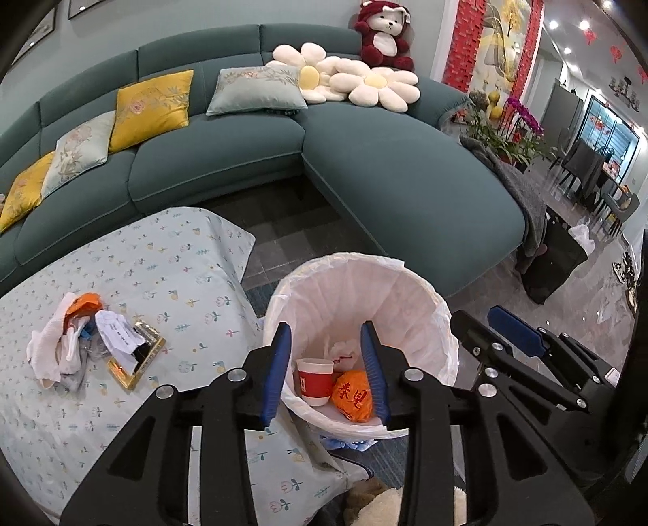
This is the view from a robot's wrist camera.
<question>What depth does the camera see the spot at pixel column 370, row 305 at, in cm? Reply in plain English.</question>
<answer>As far as I can tell, the spot at pixel column 370, row 305 is 42.2 centimeters from the camera.</answer>
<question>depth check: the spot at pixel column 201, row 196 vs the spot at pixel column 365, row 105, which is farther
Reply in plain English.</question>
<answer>Given the spot at pixel column 201, row 196 and the spot at pixel column 365, row 105, the farther one from the lens is the spot at pixel column 365, row 105.</answer>
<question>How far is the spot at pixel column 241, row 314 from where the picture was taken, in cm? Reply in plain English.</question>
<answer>From the lens, the spot at pixel column 241, row 314 is about 32.2 centimeters away.</answer>
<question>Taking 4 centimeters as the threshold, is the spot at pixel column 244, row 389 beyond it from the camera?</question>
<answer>yes</answer>
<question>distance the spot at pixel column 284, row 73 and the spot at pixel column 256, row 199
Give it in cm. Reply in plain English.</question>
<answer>The segment joining the spot at pixel column 284, row 73 and the spot at pixel column 256, row 199 has a length of 64.9 centimeters.</answer>
